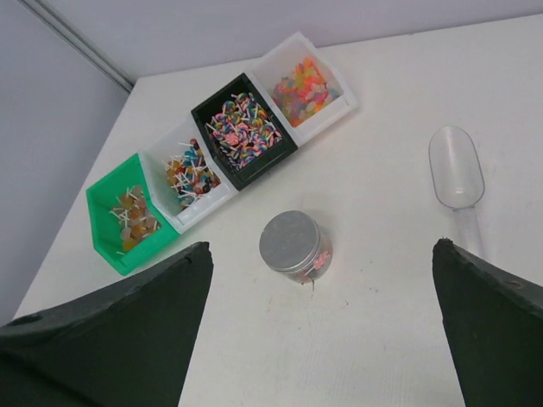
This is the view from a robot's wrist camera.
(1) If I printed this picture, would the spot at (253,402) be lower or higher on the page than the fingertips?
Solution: lower
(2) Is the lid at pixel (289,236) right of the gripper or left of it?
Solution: left
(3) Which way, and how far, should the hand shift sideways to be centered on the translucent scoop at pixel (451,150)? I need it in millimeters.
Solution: right: 166mm
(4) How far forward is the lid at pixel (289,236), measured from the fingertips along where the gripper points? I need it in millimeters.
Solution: 191mm
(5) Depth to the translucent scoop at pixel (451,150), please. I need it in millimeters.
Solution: 481mm
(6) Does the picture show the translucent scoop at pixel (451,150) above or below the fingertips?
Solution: above
